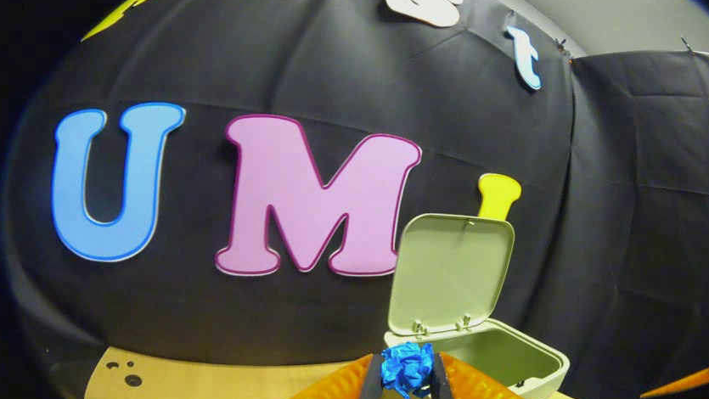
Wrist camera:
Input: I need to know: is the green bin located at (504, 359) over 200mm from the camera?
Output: Yes.
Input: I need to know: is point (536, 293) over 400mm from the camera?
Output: Yes.
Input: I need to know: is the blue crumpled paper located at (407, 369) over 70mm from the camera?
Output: Yes.
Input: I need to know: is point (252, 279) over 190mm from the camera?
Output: Yes.
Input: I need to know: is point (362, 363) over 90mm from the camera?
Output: Yes.
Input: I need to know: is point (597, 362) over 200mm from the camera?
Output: Yes.
